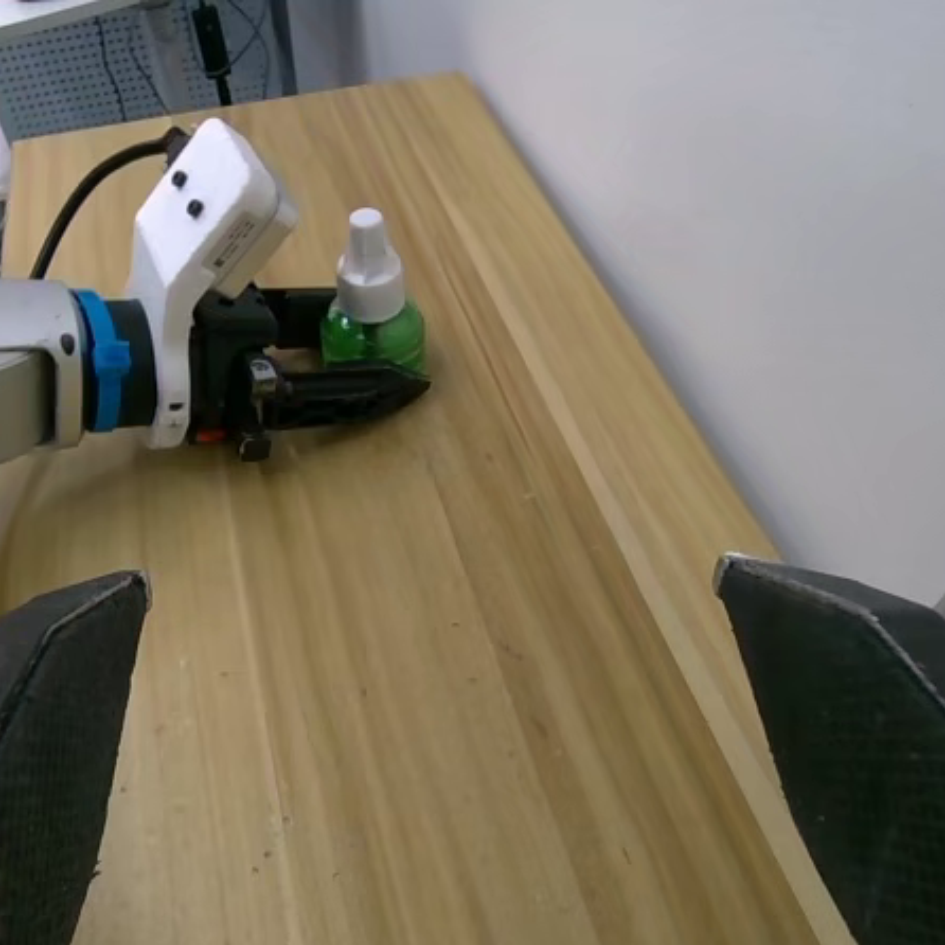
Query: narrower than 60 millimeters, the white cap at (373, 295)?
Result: yep
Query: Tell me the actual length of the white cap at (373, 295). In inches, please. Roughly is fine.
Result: 2
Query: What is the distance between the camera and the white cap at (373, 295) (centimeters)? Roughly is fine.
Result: 34
